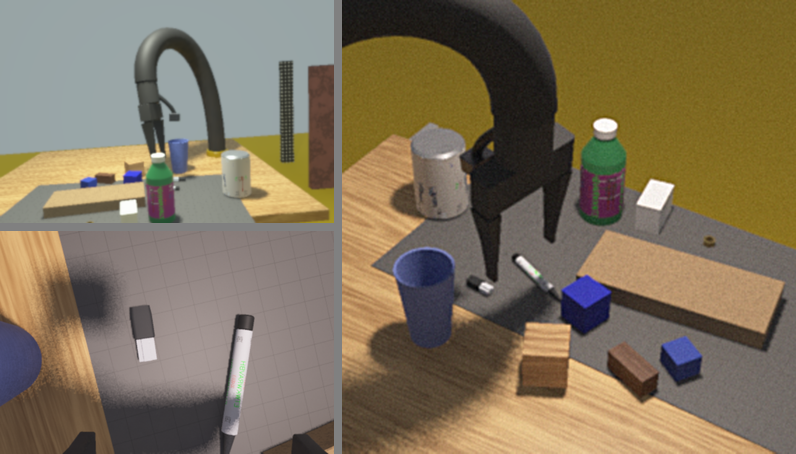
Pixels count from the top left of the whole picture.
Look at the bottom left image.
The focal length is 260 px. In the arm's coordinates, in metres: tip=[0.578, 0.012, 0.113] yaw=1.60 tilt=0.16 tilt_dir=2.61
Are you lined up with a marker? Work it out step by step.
Marker: pixel (236, 380)
Going straight down, the gripper lands at: (178, 407)
Offset right in the picture ≈ 0.040 m
Offset up in the picture ≈ 0.022 m
Picture right, in the arm's axes = (cos(yaw), sin(yaw)) = (cos(1.60), sin(1.60)) = (-0.029, 1.000)
Picture up, in the arm's axes = (-sin(yaw), cos(yaw)) = (-1.000, -0.029)
Move = offset right · picture right + offset up · picture up = 0.040 · (-0.029, 1.000) + 0.022 · (-1.000, -0.029) = (-0.023, 0.039) m
Target = tip + move = (0.578, 0.012) + (-0.023, 0.039) = (0.555, 0.051) m
Distance to move = √((-0.023)² + 0.039²) = 0.045 m
Lined up (within 0.02 m)? 0.045 ≥ 0.02, so no
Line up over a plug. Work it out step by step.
Plug: pixel (143, 332)
Going straight down, the gripper lands at: (178, 407)
Offset right in the picture ≈ -0.024 m
Offset up in the picture ≈ 0.054 m
Picture right, in the arm's axes = (cos(yaw), sin(yaw)) = (cos(1.60), sin(1.60)) = (-0.029, 1.000)
Picture up, in the arm's axes = (-sin(yaw), cos(yaw)) = (-1.000, -0.029)
Move = offset right · picture right + offset up · picture up = -0.024 · (-0.029, 1.000) + 0.054 · (-1.000, -0.029) = (-0.053, -0.026) m
Target = tip + move = (0.578, 0.012) + (-0.053, -0.026) = (0.525, -0.014) m
Distance to move = √((-0.053)² + (-0.026)²) = 0.059 m
Already lined up (within 0.02 m)? 0.059 ≥ 0.02, so no
